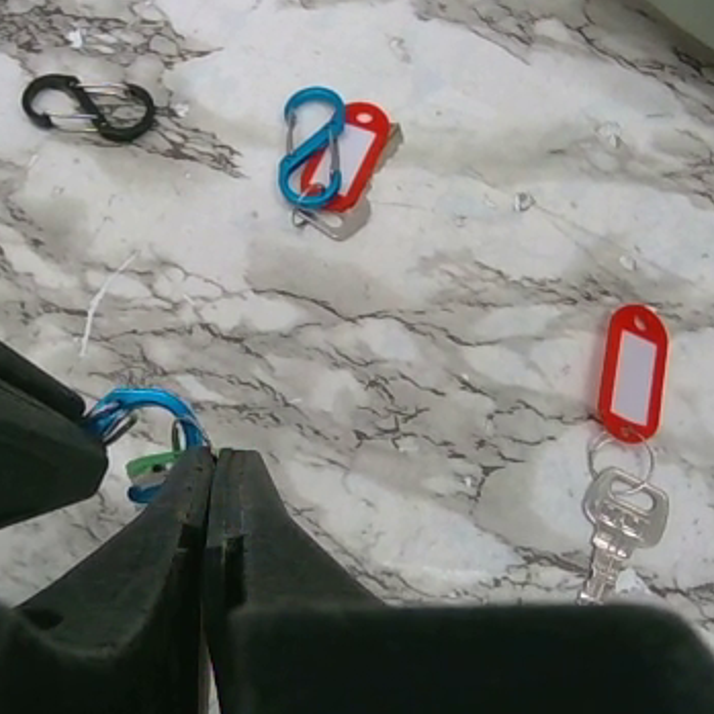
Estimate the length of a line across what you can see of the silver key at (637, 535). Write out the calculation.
True span ≈ 2.1 cm
Opposite edges: (594, 534), (662, 537)
Span in pixels = √((662 - 594)² + (537 - 534)²) = 68 px
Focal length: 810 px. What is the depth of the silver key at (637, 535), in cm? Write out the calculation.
Depth = focal length · true span / span in pixels = 810 · 2.1 / 68 = 25.0 cm
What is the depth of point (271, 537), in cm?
9.9
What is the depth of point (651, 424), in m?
0.257
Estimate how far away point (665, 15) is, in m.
0.287
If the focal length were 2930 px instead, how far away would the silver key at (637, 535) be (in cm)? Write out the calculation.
Depth = focal length · true span / span in pixels = 2930 · 2.1 / 68 = 90.5 cm
